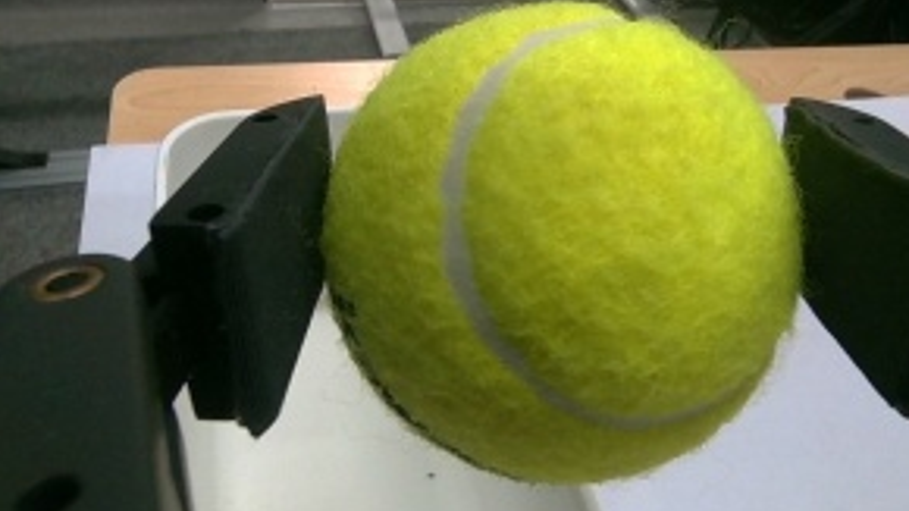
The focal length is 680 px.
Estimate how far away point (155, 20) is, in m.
1.65
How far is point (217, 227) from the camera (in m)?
0.07
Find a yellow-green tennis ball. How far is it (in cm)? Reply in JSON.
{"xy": [562, 249], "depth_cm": 7.8}
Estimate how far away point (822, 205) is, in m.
0.10
